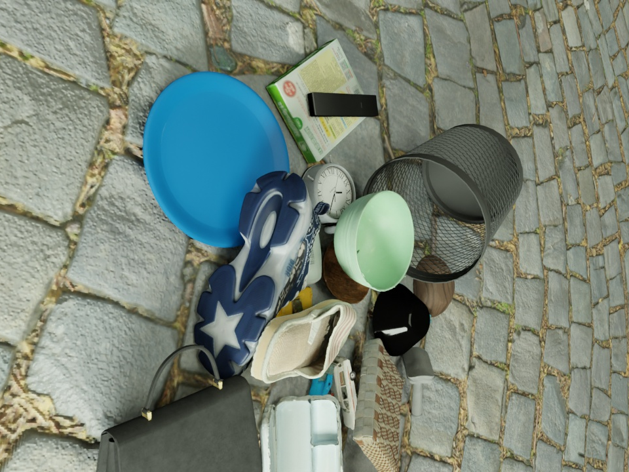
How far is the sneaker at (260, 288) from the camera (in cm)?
78.4
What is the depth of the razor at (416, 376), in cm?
105.2
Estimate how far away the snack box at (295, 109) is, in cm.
93.3
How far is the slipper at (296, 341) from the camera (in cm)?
80.8
